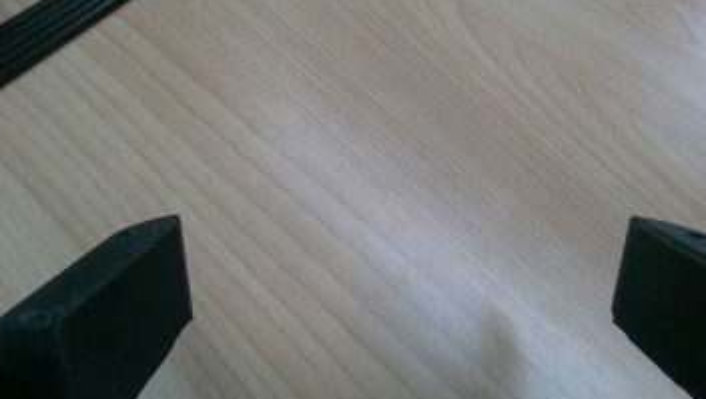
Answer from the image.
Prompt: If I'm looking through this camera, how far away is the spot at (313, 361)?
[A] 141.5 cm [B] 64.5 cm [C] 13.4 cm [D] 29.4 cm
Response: [C]

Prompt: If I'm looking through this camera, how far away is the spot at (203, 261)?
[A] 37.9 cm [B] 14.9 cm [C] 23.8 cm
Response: [B]

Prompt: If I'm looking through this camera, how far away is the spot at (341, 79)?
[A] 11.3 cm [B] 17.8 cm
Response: [B]

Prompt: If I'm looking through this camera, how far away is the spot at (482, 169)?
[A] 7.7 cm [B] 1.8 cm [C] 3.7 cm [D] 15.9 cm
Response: [D]

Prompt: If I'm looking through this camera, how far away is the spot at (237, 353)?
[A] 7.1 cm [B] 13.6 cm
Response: [B]

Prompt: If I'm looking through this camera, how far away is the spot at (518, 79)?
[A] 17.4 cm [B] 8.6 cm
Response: [A]

